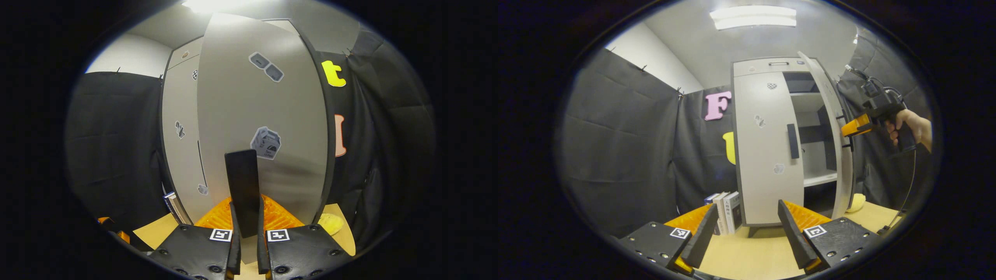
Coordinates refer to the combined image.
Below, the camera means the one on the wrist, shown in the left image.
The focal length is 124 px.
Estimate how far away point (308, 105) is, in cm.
13.8
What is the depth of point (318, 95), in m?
0.133
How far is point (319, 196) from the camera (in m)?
0.154
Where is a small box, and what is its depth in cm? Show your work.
Location: (265, 142)
Opposite edges: (253, 137), (278, 150)
Size in pixels = √((278 − 253)² + (150 − 137)²) = 28 px
Real size ≈ 3.6 cm
Distance = focal length × real size ÷ size in pixels = 124 × 3.6 ÷ 28 = 15.9 cm
